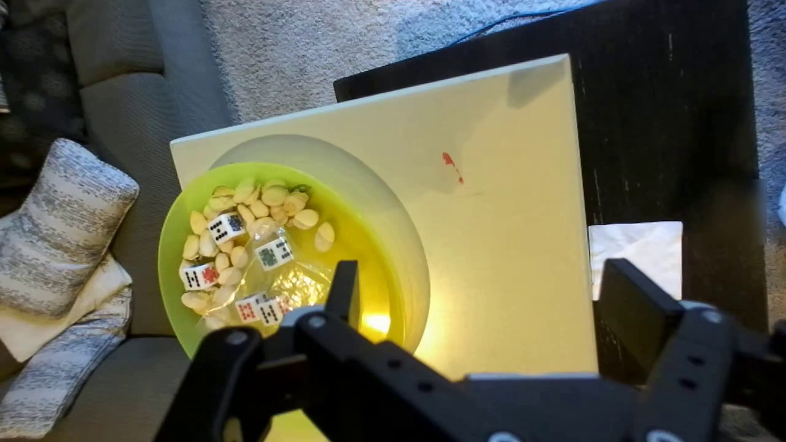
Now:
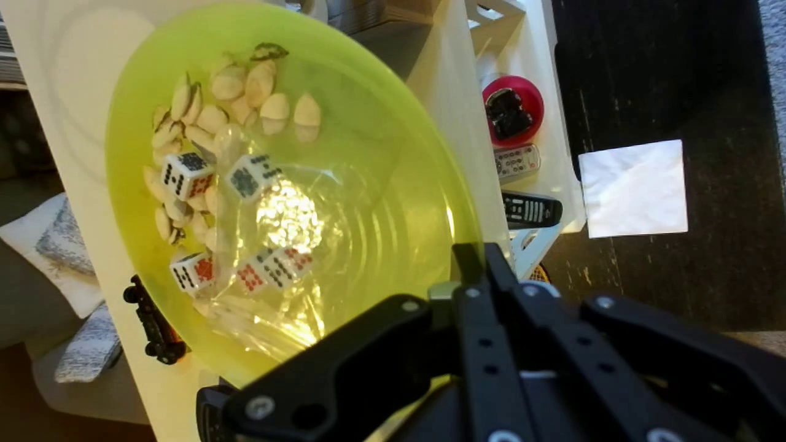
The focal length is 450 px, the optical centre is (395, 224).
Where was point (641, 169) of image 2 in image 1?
[644, 243]
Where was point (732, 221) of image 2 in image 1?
[720, 294]
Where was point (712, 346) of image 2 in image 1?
on the gripper
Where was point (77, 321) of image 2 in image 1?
[17, 365]
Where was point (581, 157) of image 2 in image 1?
[590, 228]
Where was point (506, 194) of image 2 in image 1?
hidden
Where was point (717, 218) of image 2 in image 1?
[708, 290]
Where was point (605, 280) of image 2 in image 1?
[605, 338]
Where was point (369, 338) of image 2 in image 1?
on the gripper
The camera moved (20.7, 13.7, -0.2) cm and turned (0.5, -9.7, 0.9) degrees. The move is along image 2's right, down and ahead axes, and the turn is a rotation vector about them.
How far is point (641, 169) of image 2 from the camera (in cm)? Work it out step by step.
Match in image 1: (644, 243)
Lens distortion: small
With the camera's turn undone = (644, 243) rotated by (-0.5, 9.7, -0.9) degrees = (755, 244)
Disparity in x = 755 - 641 = 114 px
Pixels from centre = 755 - 395 = 360 px
Depth = (focal length · move right - pixels from centre · move ahead) / disparity = (450 · 20.7 - 360 · (-0.2)) / 114 = (9315 - (-72)) / 114 = 9387 / 114 = 82.3 cm
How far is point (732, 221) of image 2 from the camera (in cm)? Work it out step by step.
Match in image 1: (720, 294)
Lens distortion: small
With the camera's turn undone = (720, 294) rotated by (-0.5, 9.7, -0.9) degrees = (856, 303)
Disparity in x = 856 - 732 = 124 px
Pixels from centre = 856 - 395 = 461 px
Depth = (focal length · move right - pixels from centre · move ahead) / disparity = (450 · 20.7 - 461 · (-0.2)) / 124 = (9315 - (-92.2)) / 124 = 9407.2 / 124 = 75.9 cm
